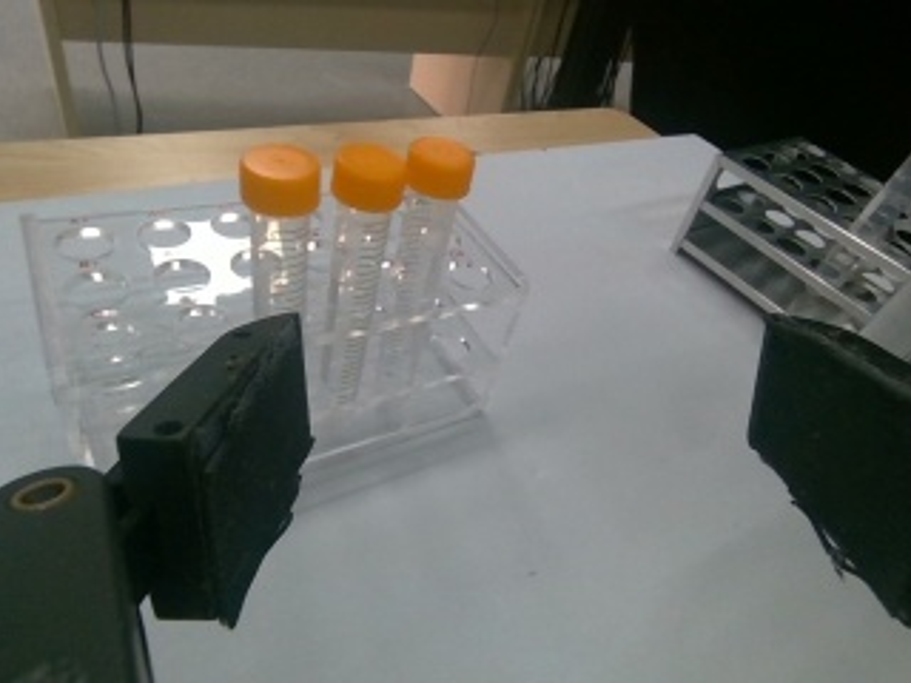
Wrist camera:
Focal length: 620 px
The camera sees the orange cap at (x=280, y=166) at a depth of 15.9 cm.
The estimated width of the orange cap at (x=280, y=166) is 1.9 cm.
